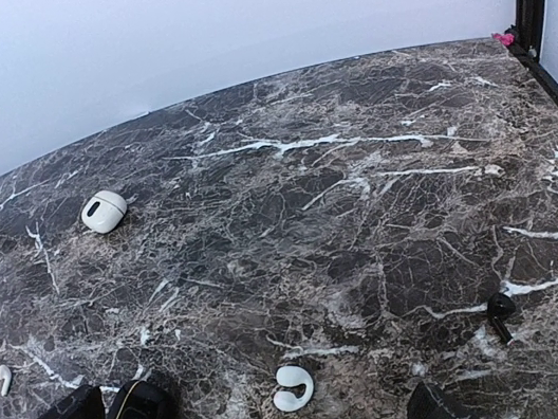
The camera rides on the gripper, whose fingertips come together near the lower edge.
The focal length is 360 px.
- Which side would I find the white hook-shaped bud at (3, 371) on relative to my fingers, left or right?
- left
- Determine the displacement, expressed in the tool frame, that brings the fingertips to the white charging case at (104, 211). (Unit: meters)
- 0.153 meters left, 0.046 meters down, 0.254 meters forward
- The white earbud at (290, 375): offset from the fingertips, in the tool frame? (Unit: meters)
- 0.020 meters right, 0.080 meters down, 0.084 meters forward
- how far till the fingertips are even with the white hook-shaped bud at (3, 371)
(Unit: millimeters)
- 128 millimeters
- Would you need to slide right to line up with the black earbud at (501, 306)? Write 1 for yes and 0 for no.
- 1
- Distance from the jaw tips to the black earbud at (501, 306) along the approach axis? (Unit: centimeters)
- 7.8 centimeters
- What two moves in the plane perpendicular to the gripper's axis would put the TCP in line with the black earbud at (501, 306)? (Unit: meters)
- 0.145 meters right, 0.031 meters down
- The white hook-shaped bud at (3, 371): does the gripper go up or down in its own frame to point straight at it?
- down
